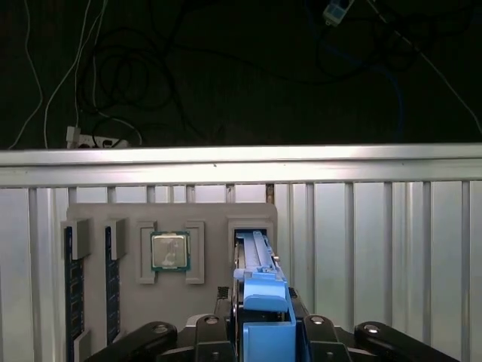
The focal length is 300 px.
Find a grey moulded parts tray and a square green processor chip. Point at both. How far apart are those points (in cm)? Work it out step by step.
Grey moulded parts tray: at (215, 215), depth ≈ 29.2 cm
Square green processor chip: at (169, 250), depth ≈ 27.9 cm
Difference in the image plane ≈ 5.3 cm
Depth difference = 29.2 - 27.9 = 1.3 cm
Distance = sqrt(difference in the image plane^2 + depth difference^2) = sqrt(5.3^2 + 1.3^2) = 5.5 cm
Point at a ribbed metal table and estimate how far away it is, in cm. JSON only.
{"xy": [376, 249], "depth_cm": 30.1}
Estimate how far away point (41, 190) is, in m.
0.297
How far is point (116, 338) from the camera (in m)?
0.275
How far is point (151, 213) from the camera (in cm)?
29.0
